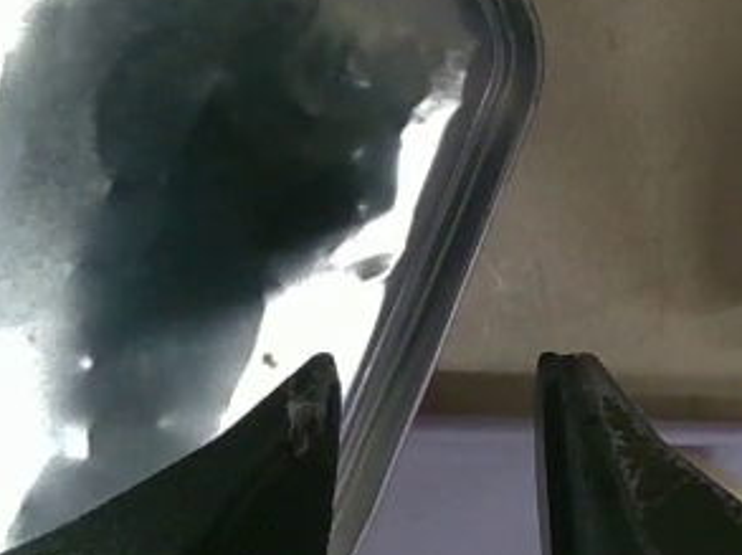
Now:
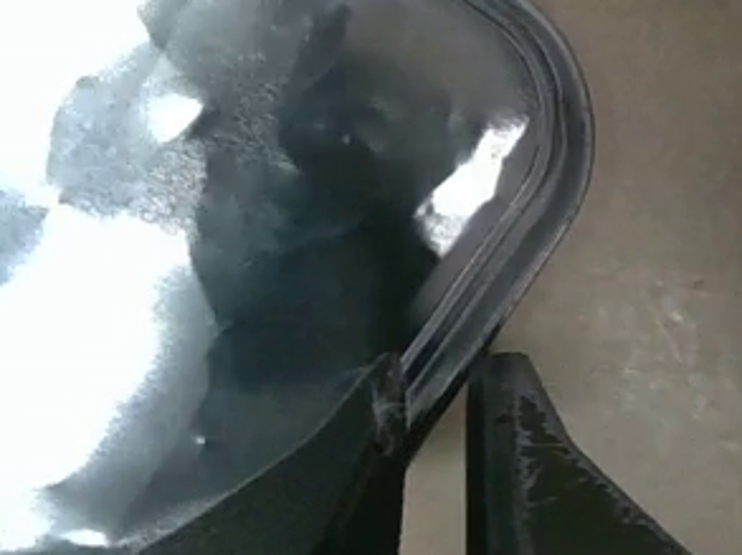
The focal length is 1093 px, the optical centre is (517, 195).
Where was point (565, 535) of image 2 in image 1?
on the gripper
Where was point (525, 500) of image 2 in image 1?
on the gripper
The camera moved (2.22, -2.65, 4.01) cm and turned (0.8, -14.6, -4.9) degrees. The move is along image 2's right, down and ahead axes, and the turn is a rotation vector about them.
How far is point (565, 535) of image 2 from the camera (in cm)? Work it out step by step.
Same point in image 1: it moves with the camera, so can't triangulate
Estimated depth ≈ 8.6 cm
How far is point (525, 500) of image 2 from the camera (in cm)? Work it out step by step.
Same point in image 1: it moves with the camera, so can't triangulate
Estimated depth ≈ 9.4 cm
